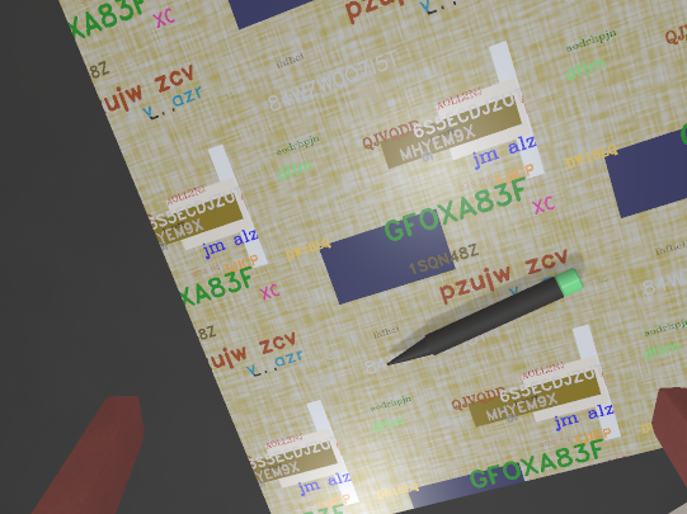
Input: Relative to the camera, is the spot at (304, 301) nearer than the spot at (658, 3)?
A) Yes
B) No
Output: B
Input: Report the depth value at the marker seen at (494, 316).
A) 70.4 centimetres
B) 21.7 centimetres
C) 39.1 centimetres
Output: C
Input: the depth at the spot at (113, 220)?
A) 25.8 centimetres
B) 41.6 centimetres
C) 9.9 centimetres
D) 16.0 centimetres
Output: B
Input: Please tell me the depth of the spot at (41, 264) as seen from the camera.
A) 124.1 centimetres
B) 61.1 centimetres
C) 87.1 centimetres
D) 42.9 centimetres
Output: D
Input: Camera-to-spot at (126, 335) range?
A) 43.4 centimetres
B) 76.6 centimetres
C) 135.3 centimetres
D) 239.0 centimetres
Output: A
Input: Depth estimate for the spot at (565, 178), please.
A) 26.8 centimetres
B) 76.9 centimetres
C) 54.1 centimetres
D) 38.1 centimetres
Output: D
